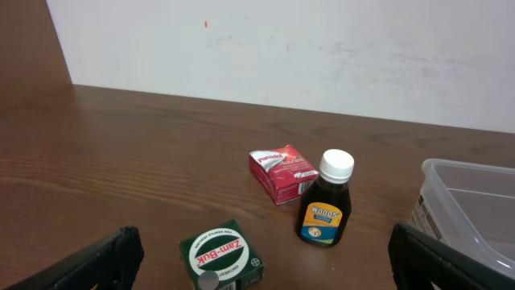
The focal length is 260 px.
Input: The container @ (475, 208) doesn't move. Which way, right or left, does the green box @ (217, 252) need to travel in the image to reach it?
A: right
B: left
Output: A
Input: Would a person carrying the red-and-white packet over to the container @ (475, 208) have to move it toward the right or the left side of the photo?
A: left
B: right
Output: B
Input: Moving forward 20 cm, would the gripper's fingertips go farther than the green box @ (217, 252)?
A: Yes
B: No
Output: A
